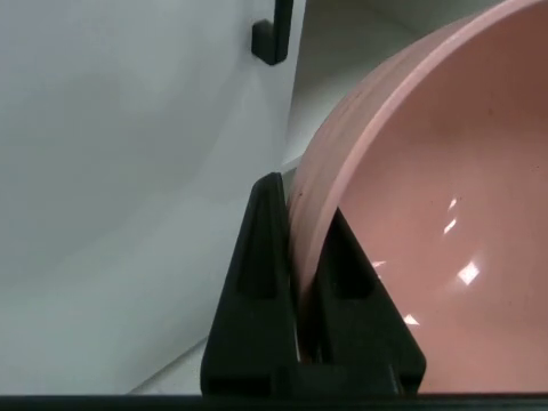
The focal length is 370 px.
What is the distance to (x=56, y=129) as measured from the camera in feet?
0.656

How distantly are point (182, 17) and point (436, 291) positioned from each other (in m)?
0.194

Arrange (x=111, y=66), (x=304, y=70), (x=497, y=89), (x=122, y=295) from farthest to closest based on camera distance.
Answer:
(x=304, y=70) → (x=122, y=295) → (x=111, y=66) → (x=497, y=89)

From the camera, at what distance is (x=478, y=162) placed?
0.524 ft

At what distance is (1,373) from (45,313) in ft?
0.239

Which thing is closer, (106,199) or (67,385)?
(106,199)

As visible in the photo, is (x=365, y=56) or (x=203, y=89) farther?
(x=365, y=56)

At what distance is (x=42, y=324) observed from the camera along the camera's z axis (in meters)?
0.298

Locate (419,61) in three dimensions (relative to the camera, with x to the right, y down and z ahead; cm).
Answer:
(3.4, -3.3, 8.8)

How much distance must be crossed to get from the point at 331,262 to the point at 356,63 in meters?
0.522

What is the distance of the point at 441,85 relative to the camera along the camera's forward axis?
0.133 m

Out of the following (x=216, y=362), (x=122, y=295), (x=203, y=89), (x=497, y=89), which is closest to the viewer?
(x=216, y=362)

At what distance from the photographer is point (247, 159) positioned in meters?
0.335

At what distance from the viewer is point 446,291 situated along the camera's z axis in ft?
0.567

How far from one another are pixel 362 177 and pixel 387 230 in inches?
1.21

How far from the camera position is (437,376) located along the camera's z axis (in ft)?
0.518

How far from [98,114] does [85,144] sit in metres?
0.020

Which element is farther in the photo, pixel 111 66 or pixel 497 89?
pixel 111 66

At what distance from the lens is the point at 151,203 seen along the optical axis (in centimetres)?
29.0

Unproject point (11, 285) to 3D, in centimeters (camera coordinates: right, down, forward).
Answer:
(-18.0, 5.5, 25.0)

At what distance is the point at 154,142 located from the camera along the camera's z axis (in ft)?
0.826

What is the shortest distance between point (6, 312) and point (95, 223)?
92 mm

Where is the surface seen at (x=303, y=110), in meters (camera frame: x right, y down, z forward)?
(0.037, -0.122, 0.481)
